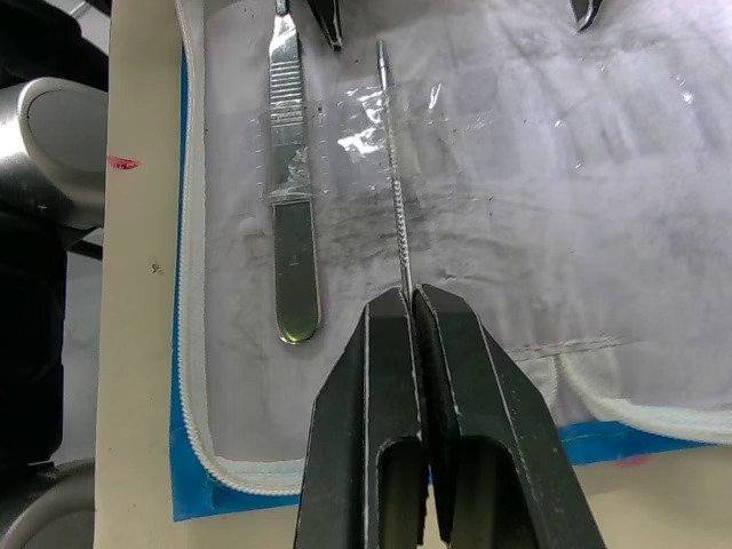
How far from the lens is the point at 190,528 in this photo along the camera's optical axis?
0.10 meters

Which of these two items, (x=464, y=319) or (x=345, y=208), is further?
(x=345, y=208)

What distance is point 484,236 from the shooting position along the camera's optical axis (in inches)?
4.54

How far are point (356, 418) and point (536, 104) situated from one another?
10.7 cm

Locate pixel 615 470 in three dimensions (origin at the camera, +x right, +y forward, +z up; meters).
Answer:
(0.056, 0.099, -0.045)

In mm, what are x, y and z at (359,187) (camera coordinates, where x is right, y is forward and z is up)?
(-2, 121, 22)

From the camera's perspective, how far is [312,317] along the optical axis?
112mm

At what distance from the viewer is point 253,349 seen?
11.1 cm

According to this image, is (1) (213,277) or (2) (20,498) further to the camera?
(2) (20,498)

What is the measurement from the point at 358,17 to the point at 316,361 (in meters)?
0.10

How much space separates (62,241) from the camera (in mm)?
284

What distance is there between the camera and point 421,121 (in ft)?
0.41

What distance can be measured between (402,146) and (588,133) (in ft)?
0.17

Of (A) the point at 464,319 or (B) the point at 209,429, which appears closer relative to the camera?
(A) the point at 464,319

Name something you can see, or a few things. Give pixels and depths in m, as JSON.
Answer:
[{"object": "thin probe", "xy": [394, 182], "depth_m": 0.121}]

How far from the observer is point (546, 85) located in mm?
130

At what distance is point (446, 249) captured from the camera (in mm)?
115

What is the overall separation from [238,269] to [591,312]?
0.09 m
